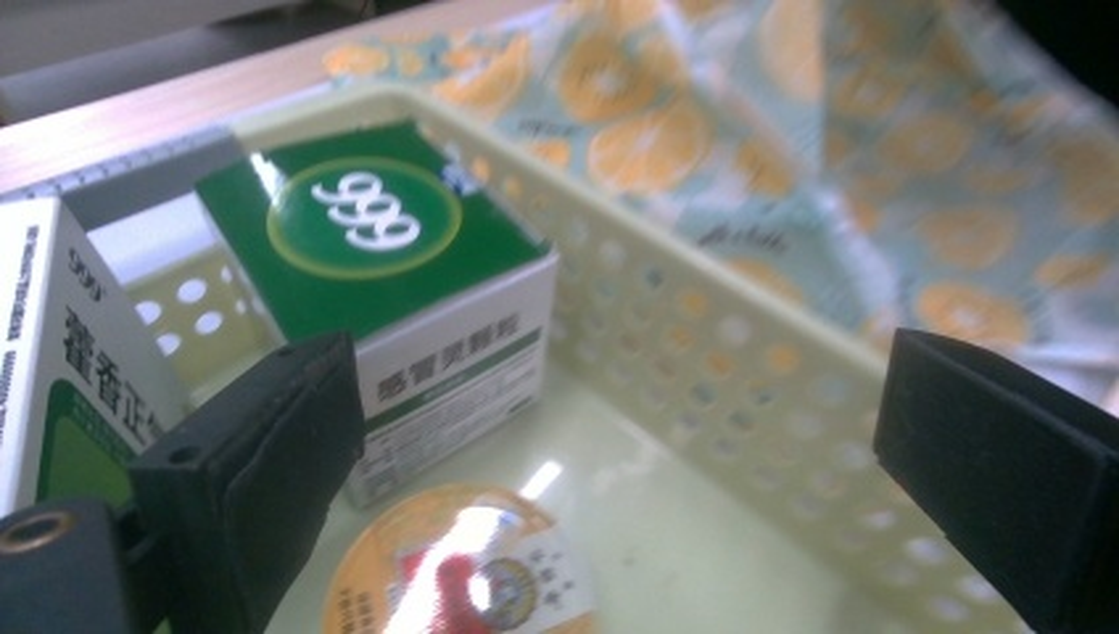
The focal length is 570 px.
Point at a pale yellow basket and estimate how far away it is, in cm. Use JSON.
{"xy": [735, 513], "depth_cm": 19.7}
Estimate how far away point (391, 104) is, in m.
0.212
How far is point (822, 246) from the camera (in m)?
0.309
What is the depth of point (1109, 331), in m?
0.257
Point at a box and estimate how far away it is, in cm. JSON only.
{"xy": [378, 249], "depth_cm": 15.5}
